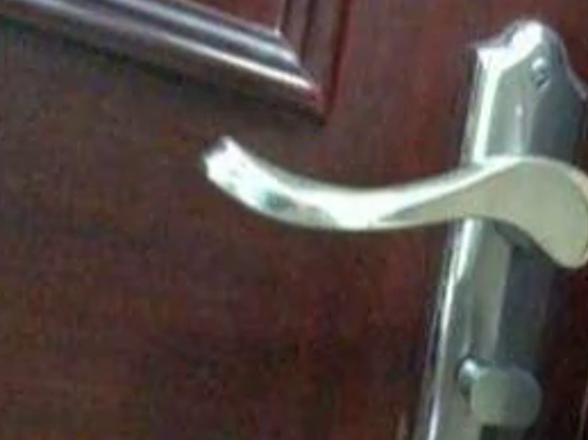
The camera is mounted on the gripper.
> From this vantage point, how far off is the silver lever handle at <418, 191>? (in m) Leave out the unit.
0.215
> From the camera's point of view, how much farther is the spot at pixel <518, 17> than the spot at pixel <459, 200>? (in m) Leave out the unit.
0.052
> How far is the silver lever handle at <418, 191> to the spot at pixel <289, 259>? (in m) Leave out the unit.
0.064
> The spot at pixel <518, 17> and the spot at pixel <314, 66>: distance? (in m) Leave out the unit.
0.077
> How far is it from the spot at pixel <53, 273> over to the spot at pixel <87, 57>? (in m) Leave out the unit.
0.053
> From where this photo was taken, how far away is the spot at pixel <314, 66>? (in m) Leave out the unit.
0.262
